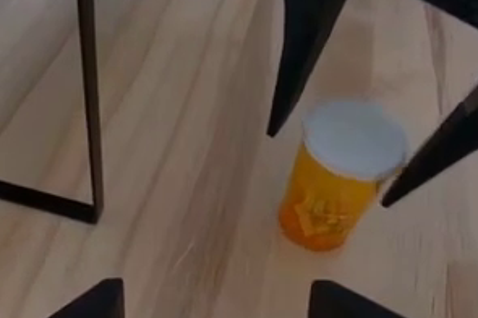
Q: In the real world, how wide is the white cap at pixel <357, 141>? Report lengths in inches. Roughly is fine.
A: 2 in
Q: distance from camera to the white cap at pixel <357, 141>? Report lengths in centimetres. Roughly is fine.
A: 23 cm
